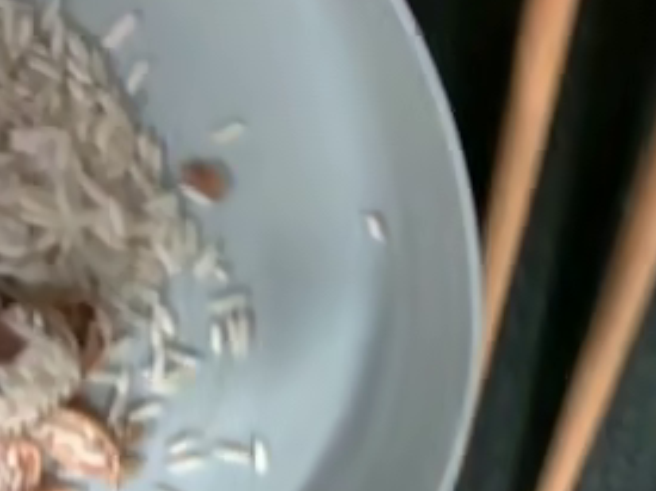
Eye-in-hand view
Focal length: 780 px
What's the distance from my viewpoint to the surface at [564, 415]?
130 mm.
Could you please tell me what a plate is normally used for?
It is normally used for holding or serving food.
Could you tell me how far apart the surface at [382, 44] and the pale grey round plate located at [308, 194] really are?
27 mm.
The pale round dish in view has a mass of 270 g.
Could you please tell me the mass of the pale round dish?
270 g.
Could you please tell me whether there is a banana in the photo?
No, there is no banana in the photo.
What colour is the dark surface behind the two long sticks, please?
Mostly black.
